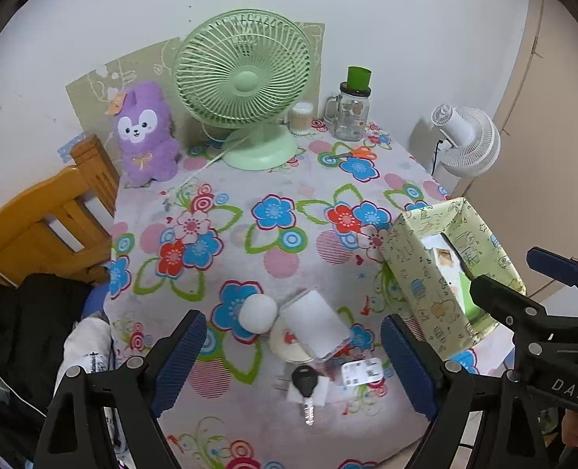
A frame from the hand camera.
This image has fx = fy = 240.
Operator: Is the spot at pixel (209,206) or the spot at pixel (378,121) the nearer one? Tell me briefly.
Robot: The spot at pixel (209,206), I think.
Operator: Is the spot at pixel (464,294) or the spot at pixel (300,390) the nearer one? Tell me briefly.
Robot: The spot at pixel (300,390), I think.
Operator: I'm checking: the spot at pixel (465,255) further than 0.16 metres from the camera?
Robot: Yes
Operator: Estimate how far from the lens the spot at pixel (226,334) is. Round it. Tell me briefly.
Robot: Its depth is about 0.30 metres.
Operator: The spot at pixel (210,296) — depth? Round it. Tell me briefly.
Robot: It's roughly 0.33 metres from the lens.
